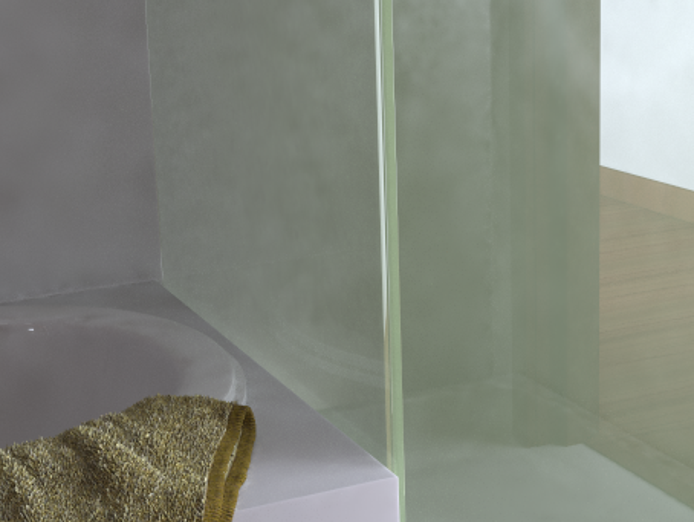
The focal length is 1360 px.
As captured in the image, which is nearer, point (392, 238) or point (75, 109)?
point (392, 238)

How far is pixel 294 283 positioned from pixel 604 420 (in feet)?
1.58

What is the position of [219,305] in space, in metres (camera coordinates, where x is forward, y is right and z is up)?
(2.35, -0.22, -0.08)

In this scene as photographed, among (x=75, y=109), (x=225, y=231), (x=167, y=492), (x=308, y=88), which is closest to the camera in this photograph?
(x=167, y=492)

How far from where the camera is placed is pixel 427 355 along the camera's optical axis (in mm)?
1788

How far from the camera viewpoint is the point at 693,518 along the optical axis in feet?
6.71

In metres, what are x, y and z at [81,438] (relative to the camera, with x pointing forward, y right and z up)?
(1.70, -0.33, -0.22)

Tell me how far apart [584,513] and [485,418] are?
0.77 feet

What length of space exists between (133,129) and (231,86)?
0.48m

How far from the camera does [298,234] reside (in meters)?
1.97

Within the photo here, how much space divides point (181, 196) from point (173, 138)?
108mm

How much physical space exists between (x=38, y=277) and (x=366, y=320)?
98 cm

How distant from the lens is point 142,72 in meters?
2.55

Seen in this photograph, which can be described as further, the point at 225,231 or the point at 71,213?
the point at 71,213

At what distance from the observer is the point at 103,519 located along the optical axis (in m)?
1.58

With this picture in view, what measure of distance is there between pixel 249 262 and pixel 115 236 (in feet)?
1.71

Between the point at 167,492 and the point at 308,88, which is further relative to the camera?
the point at 308,88

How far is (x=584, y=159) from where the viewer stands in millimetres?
1824

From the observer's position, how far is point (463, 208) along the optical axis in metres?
1.76

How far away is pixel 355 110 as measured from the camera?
5.67ft

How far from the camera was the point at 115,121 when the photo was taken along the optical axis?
2553mm

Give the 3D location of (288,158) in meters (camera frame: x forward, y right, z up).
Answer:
(1.96, -0.09, 0.15)

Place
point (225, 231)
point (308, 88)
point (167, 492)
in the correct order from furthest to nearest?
point (225, 231), point (308, 88), point (167, 492)
